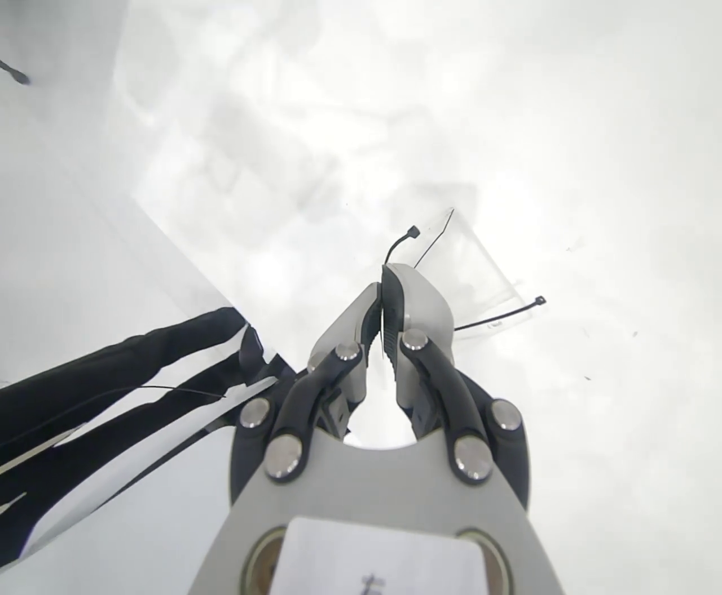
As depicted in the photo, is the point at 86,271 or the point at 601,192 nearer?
the point at 601,192

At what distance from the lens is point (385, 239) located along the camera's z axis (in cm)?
22.6

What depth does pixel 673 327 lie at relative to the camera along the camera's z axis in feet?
0.568

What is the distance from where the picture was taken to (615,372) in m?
0.191

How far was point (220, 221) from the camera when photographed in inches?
10.90

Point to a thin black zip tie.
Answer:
[398, 242]

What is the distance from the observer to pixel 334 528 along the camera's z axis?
47 millimetres

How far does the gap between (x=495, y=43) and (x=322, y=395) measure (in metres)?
0.237

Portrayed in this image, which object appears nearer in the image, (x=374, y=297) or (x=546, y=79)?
(x=374, y=297)

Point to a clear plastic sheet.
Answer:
(491,280)

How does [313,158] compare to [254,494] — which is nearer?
[254,494]

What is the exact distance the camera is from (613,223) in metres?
0.172

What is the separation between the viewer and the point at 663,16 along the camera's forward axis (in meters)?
0.144

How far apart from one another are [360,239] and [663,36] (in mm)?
232

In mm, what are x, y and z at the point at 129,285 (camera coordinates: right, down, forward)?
(-1526, 45, 1513)

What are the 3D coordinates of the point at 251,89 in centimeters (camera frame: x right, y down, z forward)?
(-12.2, -17.6, 23.4)

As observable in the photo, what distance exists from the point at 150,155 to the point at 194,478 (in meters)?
0.356

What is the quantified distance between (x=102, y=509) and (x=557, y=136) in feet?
1.550

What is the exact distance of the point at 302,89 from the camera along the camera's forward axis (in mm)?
220
